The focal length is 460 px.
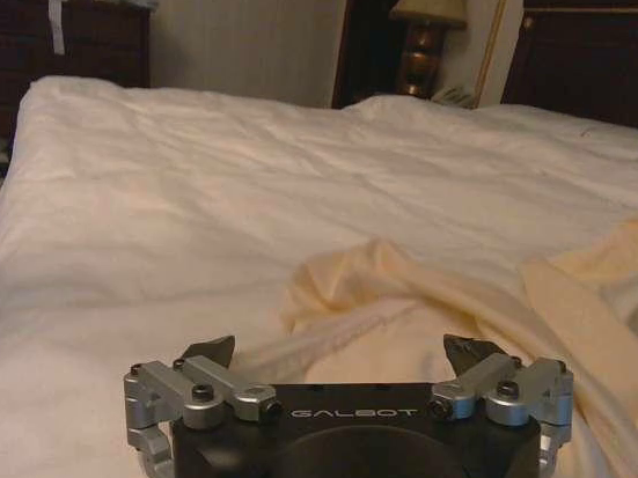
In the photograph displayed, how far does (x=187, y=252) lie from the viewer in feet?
1.44

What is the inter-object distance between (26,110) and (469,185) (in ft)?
3.15

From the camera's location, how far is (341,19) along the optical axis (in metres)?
3.71

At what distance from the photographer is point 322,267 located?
319 millimetres

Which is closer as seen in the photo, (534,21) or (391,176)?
(391,176)

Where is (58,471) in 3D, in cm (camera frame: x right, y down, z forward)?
(-12.3, 11.0, 21.2)

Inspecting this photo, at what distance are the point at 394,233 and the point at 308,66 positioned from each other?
11.383ft

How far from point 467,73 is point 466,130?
1521 mm

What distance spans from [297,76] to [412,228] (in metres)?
3.40

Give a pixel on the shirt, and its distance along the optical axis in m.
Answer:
[407,286], 0.281 m

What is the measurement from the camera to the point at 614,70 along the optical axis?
191.4 cm

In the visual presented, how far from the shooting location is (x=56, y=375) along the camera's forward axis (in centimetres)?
26.6

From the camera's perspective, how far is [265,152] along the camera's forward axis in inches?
33.25

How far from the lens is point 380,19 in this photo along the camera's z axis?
3593mm

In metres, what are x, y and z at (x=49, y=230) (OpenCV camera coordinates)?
(-0.268, -0.008, 0.449)

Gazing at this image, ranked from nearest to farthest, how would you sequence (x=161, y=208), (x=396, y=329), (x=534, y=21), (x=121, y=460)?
(x=121, y=460), (x=396, y=329), (x=161, y=208), (x=534, y=21)

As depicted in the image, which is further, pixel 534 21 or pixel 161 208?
pixel 534 21

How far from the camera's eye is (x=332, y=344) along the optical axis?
266mm
